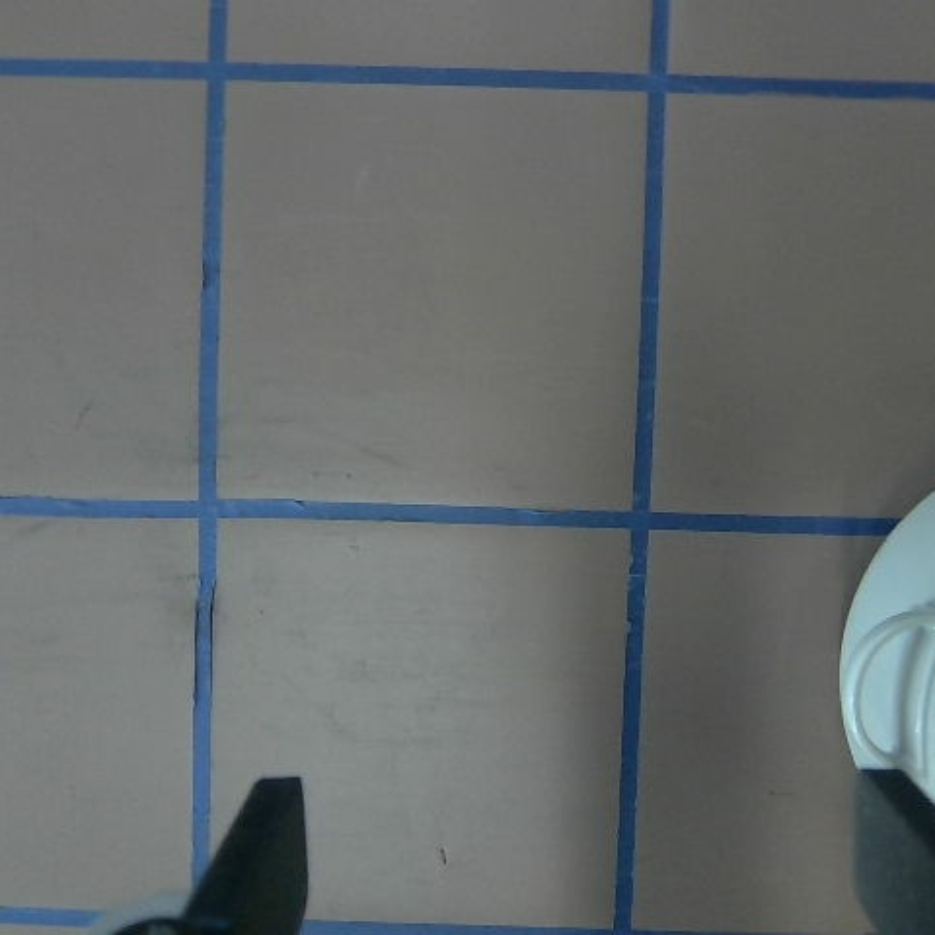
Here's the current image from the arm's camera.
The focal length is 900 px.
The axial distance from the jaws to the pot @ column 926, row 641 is 8.9 in.
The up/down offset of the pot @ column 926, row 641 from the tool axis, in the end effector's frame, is 1.6 in down.
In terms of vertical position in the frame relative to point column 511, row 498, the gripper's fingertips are further down.
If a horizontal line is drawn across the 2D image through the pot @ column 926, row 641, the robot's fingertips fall below it.
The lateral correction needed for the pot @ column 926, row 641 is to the right.
